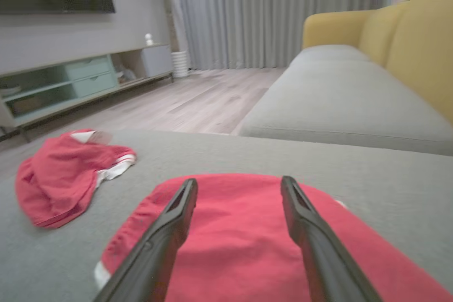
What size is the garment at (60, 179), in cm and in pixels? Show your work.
Real size ≈ 13.9 cm
Endpoints: (25, 213), (98, 143)
Size in the image = √((98 - 25)² + (213 - 143)²) = 101 px
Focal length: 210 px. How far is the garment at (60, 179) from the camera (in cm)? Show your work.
Depth = focal length × real size / size in the image = 210 × 13.9 / 101 = 28.9 cm
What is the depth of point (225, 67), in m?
3.637
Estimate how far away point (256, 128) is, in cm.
59.2
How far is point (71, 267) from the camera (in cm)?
20.7
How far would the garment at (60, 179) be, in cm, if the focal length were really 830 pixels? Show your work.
Depth = focal length × real size / size in the image = 830 × 13.9 / 101 = 114.2 cm
